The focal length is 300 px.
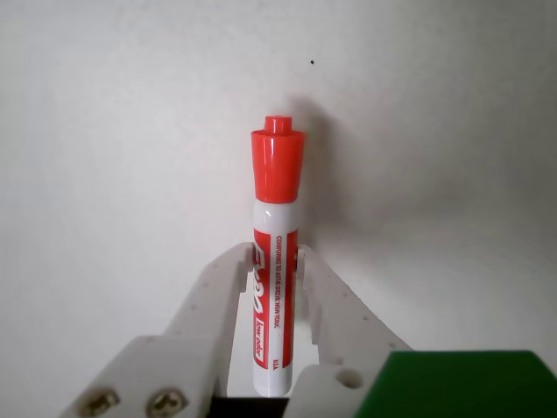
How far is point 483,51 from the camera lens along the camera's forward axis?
115mm

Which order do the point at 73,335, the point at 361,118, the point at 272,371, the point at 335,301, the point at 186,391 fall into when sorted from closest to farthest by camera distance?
1. the point at 186,391
2. the point at 335,301
3. the point at 361,118
4. the point at 272,371
5. the point at 73,335

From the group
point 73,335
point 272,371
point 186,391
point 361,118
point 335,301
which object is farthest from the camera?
point 73,335

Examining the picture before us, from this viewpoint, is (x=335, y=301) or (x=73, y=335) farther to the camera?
(x=73, y=335)

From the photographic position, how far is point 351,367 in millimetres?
69

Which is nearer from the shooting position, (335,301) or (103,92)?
(335,301)

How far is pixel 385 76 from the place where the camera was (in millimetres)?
121

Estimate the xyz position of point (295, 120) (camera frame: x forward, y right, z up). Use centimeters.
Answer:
(13.2, 0.7, 3.8)

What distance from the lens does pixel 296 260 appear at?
5.86 inches

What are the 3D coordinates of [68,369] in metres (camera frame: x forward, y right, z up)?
(0.236, -0.165, -0.126)

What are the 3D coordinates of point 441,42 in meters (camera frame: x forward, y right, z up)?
(0.114, 0.061, 0.062)

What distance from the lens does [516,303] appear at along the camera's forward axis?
16.6cm

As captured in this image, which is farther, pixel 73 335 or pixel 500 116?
pixel 73 335

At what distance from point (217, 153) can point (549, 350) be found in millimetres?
231

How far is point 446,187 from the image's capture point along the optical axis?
5.49 inches

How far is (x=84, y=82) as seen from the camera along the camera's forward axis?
5.09 inches

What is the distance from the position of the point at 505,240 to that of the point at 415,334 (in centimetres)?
7.5

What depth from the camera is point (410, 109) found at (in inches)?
4.95

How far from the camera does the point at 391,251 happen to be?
0.511 feet

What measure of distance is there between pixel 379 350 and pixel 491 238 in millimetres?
110

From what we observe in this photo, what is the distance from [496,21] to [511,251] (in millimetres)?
106

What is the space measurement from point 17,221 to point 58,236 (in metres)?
0.022

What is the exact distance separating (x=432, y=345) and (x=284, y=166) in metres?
0.152
